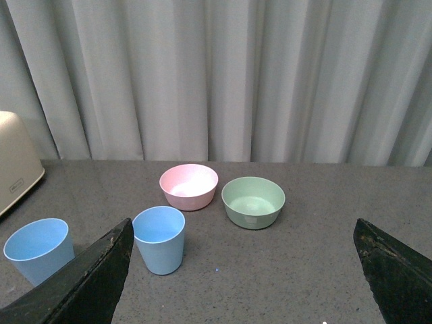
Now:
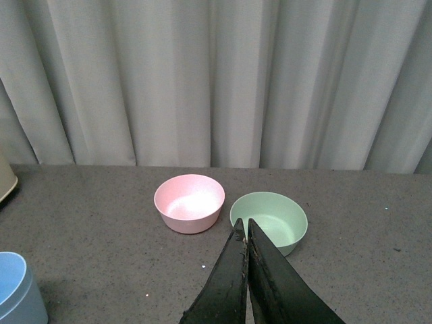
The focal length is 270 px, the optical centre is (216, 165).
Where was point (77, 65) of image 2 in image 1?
[97, 73]
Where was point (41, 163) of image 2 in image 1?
[62, 158]
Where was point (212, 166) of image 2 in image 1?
[209, 160]
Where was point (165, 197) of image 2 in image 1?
[169, 180]
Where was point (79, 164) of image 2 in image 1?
[95, 159]
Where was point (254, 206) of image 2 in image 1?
[243, 189]
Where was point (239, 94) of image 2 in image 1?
[231, 97]
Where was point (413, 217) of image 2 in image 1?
[378, 199]
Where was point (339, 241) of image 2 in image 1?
[313, 216]
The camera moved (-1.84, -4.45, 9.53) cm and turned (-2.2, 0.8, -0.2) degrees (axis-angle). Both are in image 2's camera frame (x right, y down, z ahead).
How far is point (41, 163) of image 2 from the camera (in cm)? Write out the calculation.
In image 1: (62, 158)
Lens distortion: small
With the camera's turn undone = (62, 158) rotated by (2.2, -0.8, 0.2) degrees = (57, 147)
Parallax in x = 57 - 41 = 16 px
Pixels from centre = 57 - 216 = -159 px
Depth = (focal length * move right - pixels from centre * move ahead) / parallax = (270 * (-1.84) - (-159) * 9.53) / 16 = (-496.8 - (-1515.27)) / 16 = 1018.47 / 16 = 63.7 cm
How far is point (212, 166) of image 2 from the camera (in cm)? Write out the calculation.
In image 1: (209, 160)
Lens distortion: small
With the camera's turn undone = (209, 160) rotated by (2.2, -0.8, 0.2) degrees = (205, 150)
Parallax in y = 150 - 166 = -16 px
Pixels from centre = 150 - 165 = -15 px
Depth = (focal length * move down - pixels from centre * move ahead) / parallax = (270 * (-4.45) - (-15) * 9.53) / (-16) = (-1201.5 - (-142.95)) / (-16) = -1058.55 / (-16) = 66.2 cm
